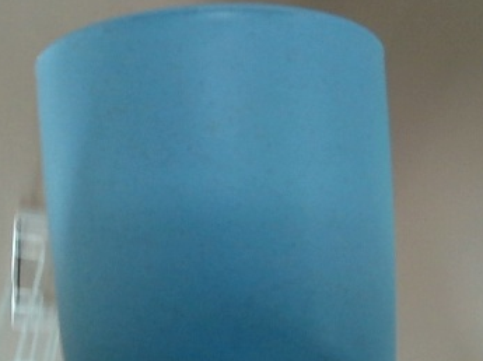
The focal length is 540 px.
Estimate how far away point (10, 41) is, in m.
0.401
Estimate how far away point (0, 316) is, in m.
0.557
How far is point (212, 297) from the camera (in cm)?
9.1
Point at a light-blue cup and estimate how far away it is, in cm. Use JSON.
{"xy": [217, 150], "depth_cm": 8.9}
